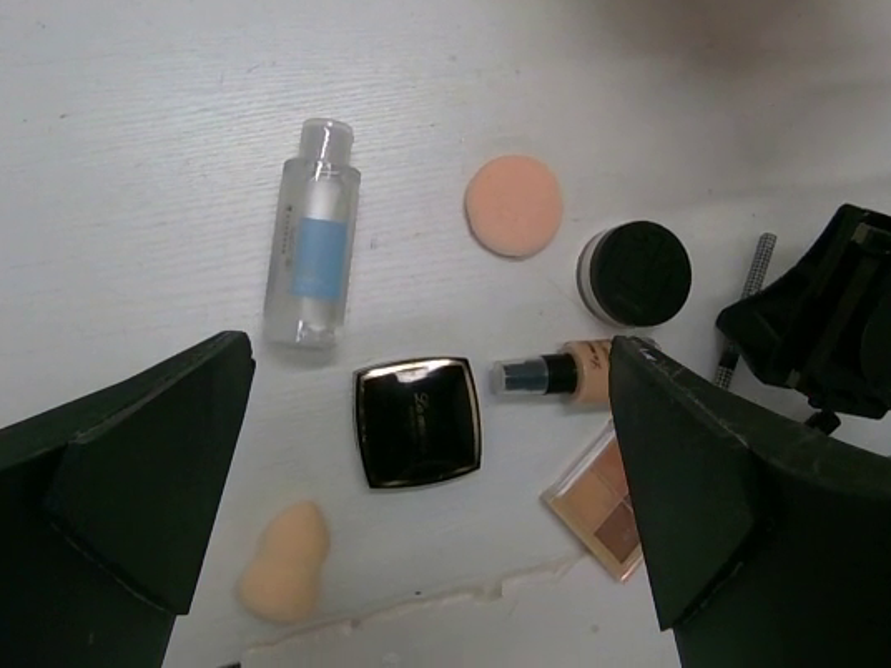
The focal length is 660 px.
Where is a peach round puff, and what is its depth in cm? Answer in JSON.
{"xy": [512, 203], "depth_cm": 38.5}
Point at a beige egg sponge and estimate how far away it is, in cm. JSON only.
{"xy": [283, 559], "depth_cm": 31.8}
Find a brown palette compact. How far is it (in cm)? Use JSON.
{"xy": [599, 496], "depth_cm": 38.0}
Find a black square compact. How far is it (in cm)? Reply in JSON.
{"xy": [416, 421], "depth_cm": 34.7}
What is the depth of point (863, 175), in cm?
45.6
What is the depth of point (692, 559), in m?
0.098
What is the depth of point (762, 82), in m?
0.442
